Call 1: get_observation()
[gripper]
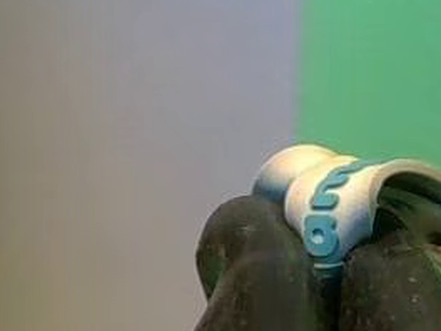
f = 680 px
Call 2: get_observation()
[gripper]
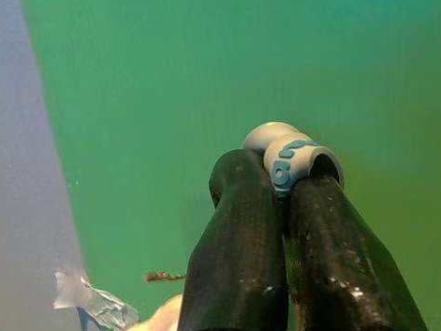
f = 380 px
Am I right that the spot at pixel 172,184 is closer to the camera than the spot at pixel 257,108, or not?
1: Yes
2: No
2
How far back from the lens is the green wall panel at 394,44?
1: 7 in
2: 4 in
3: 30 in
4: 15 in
2
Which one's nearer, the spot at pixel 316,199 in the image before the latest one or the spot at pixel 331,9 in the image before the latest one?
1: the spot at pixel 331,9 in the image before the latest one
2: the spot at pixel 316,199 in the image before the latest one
2
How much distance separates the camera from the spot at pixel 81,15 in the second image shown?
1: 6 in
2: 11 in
1
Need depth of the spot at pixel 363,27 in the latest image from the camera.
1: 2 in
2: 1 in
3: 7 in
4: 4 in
4
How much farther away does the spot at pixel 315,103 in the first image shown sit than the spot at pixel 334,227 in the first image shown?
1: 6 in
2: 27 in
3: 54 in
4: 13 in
1
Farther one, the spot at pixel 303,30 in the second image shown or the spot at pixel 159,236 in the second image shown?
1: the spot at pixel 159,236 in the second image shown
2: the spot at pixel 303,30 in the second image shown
1
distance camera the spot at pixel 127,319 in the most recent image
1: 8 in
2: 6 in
1
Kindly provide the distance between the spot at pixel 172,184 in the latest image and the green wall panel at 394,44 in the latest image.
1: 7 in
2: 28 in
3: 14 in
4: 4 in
4
